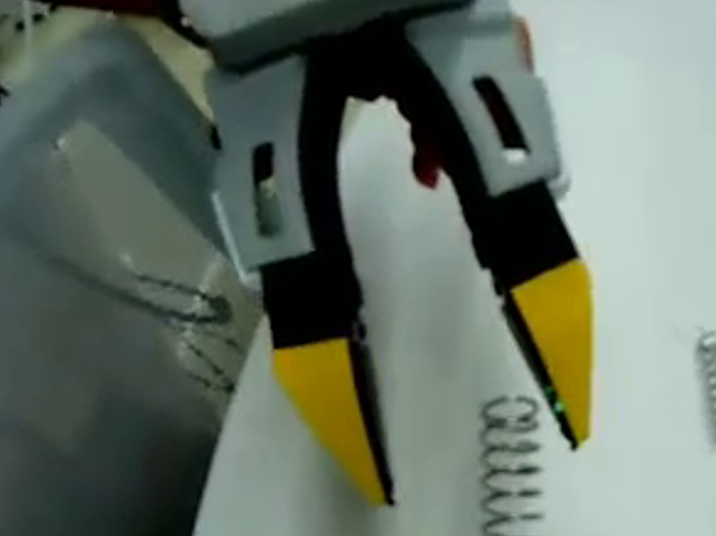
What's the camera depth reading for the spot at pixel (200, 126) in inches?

That's 10.0 inches.

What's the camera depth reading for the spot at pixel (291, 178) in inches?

That's 5.3 inches.

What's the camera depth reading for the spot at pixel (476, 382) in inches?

That's 8.6 inches.

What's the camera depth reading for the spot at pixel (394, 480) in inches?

That's 7.8 inches.

